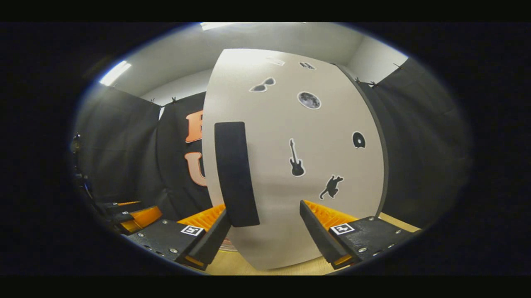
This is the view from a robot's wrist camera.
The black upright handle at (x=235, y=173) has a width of 3 centimetres.
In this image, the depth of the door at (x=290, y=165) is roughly 18 centimetres.
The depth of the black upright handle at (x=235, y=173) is 13 centimetres.
